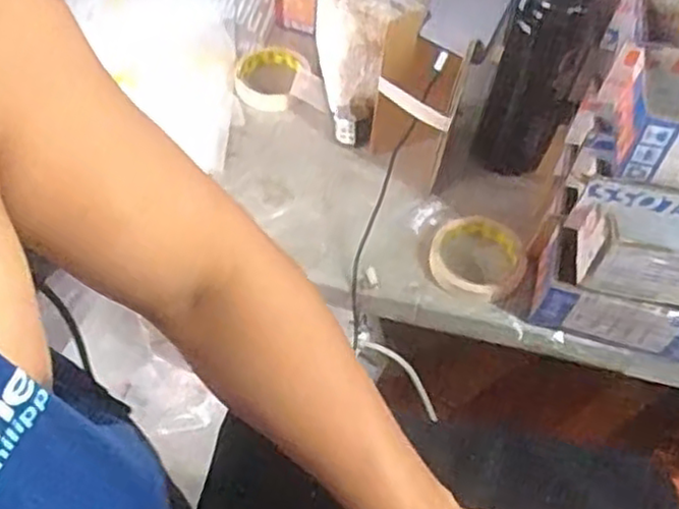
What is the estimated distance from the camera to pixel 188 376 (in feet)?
3.66

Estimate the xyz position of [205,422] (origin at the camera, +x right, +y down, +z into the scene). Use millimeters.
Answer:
(-188, 235, 1001)

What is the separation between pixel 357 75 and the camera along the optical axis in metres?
0.84

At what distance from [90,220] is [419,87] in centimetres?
49.0

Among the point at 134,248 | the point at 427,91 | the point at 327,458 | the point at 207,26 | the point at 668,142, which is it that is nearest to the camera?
the point at 134,248

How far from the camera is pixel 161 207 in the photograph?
13.23 inches

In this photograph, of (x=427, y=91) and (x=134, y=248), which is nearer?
(x=134, y=248)

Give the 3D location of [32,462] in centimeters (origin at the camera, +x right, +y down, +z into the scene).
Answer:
(-11.8, 8.0, 27.1)

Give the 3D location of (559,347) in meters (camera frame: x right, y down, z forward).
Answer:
(0.224, 0.095, 0.754)

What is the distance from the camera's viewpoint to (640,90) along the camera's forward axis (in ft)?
2.02

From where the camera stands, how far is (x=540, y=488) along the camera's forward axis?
0.53 meters

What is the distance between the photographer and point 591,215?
2.182 ft

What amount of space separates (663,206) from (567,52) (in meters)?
0.19

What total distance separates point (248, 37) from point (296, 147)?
0.22 meters

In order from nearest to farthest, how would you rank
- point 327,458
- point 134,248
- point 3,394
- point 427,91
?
point 3,394, point 134,248, point 327,458, point 427,91

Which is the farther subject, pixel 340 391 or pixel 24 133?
pixel 340 391

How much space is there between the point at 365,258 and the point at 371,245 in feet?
0.06

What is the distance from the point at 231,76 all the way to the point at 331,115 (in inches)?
5.99

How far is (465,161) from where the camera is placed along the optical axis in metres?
0.91

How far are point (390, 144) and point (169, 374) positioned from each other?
1.722 feet

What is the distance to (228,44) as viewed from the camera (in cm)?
97.6

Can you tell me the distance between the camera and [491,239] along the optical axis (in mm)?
798

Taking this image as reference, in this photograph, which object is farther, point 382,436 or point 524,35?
point 524,35
